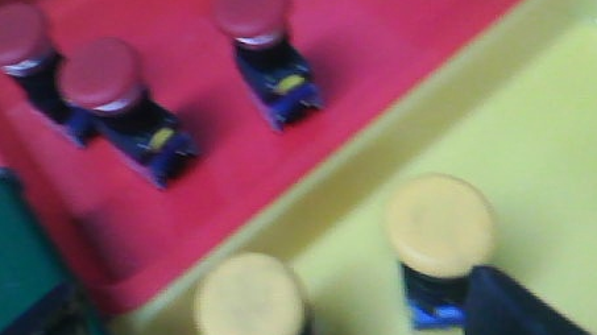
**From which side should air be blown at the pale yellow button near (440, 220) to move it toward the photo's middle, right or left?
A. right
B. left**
A. right

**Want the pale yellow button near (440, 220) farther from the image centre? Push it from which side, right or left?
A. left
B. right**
A. left

